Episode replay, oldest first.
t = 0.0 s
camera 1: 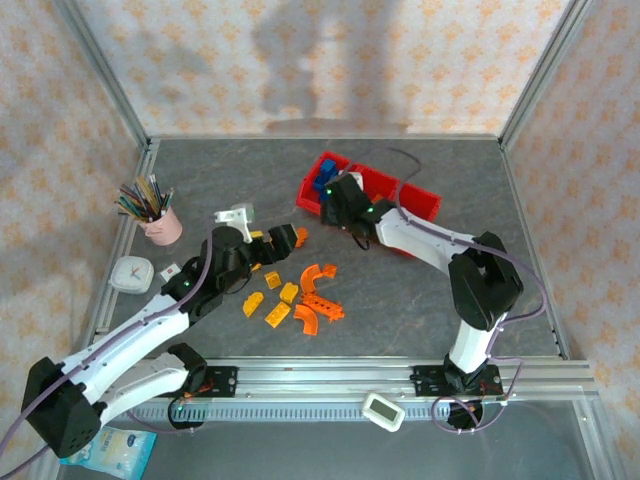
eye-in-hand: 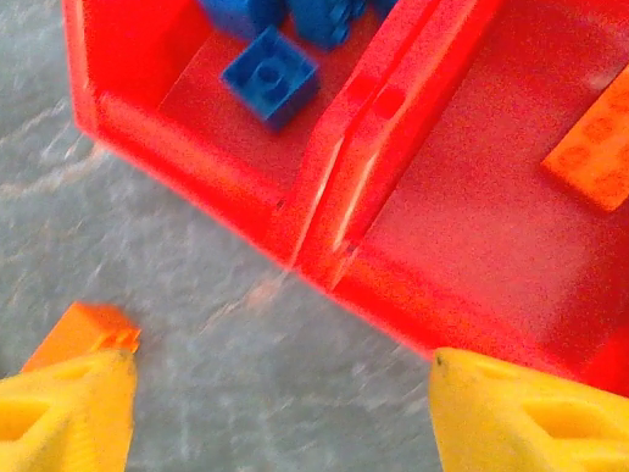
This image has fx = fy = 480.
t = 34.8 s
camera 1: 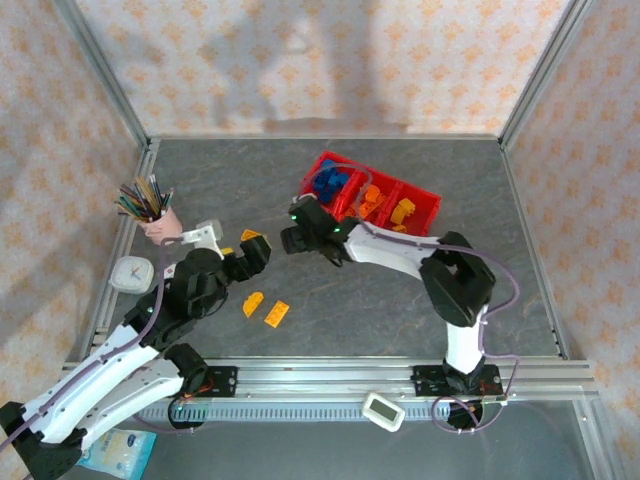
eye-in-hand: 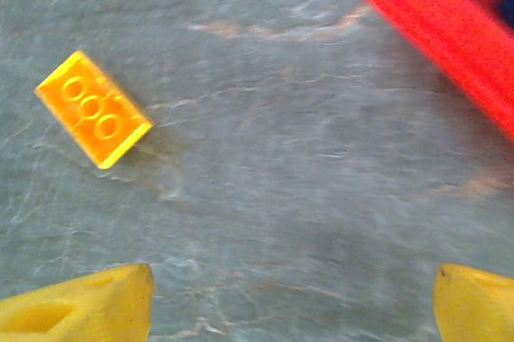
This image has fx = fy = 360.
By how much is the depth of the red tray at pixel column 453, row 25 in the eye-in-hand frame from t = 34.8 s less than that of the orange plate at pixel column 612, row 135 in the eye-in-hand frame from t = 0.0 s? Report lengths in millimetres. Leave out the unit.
37
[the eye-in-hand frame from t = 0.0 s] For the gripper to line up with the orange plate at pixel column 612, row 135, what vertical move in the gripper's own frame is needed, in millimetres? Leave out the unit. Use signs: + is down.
-10
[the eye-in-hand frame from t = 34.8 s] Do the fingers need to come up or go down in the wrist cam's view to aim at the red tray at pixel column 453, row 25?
up
